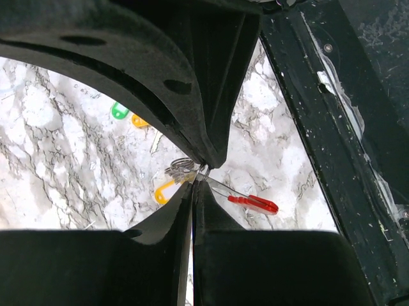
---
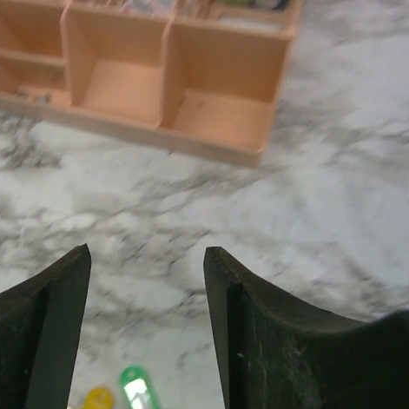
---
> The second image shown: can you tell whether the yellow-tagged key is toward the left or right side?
Left.
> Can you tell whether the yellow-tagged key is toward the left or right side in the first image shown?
Left.
